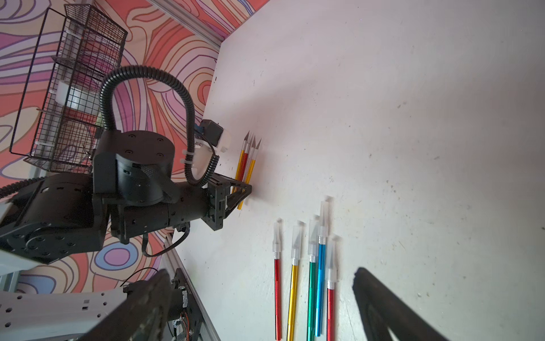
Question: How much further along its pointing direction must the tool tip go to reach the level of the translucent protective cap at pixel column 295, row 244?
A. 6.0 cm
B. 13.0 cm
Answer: B

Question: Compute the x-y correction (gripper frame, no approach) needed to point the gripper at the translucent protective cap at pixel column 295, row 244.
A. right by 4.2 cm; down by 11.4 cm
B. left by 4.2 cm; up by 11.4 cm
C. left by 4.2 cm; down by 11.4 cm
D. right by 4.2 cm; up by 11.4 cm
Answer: A

